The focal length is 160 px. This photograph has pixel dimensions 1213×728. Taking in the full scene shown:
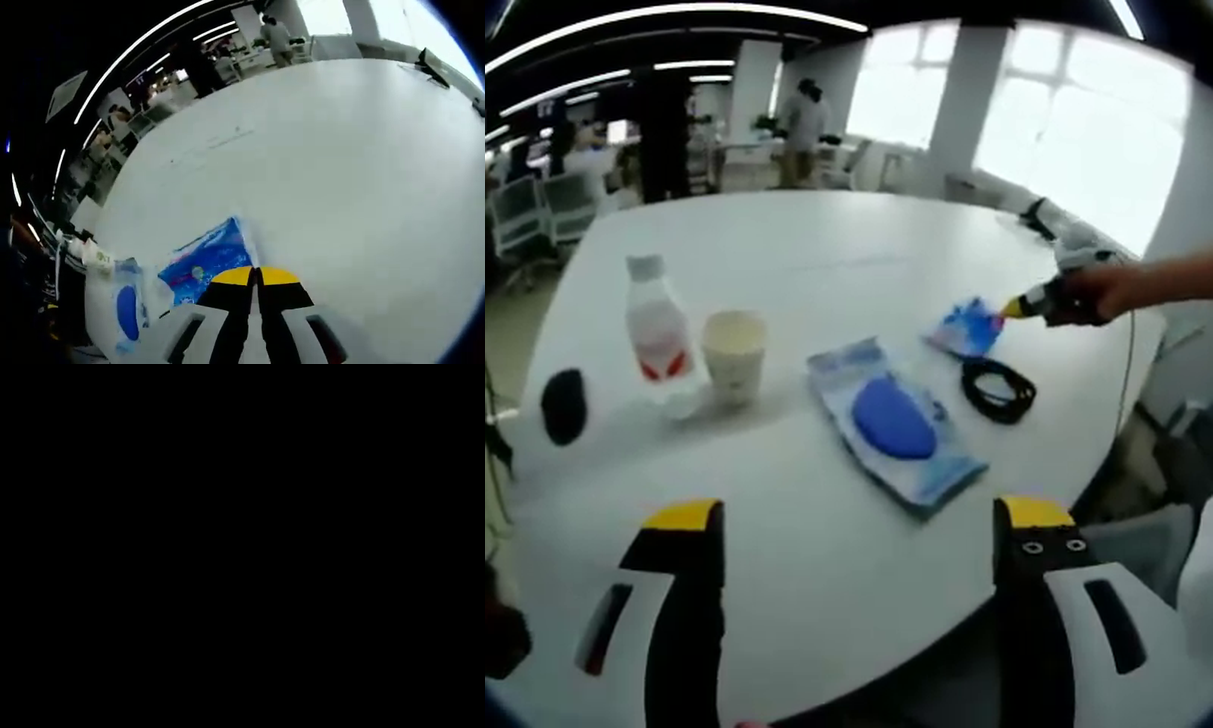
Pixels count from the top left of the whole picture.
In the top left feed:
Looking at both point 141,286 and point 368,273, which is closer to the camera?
point 368,273

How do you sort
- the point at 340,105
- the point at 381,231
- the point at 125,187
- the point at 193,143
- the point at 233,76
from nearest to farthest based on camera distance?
the point at 381,231 < the point at 340,105 < the point at 193,143 < the point at 125,187 < the point at 233,76

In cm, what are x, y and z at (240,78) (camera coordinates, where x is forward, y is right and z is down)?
(235.1, -17.7, -197.1)

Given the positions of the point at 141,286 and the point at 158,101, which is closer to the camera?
the point at 141,286

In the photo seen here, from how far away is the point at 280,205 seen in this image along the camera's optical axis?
8.08 inches

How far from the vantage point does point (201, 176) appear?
1.015 ft

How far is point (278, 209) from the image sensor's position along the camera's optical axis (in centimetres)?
20.3

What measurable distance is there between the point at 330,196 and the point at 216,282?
165mm

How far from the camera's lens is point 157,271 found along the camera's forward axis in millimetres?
208

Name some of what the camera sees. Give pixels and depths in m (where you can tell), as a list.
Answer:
- table (325, 153): 0.229 m
- bottle (95, 257)

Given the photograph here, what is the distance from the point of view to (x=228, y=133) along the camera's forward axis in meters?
0.38

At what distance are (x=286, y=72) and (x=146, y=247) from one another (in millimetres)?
838

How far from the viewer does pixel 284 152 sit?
0.865 ft

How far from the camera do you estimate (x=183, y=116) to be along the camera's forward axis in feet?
2.26

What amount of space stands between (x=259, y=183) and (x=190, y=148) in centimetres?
26.8

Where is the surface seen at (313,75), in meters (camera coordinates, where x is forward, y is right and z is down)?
(0.470, 0.243, -0.442)

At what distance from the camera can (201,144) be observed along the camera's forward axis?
396 mm

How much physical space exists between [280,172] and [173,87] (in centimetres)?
355.5
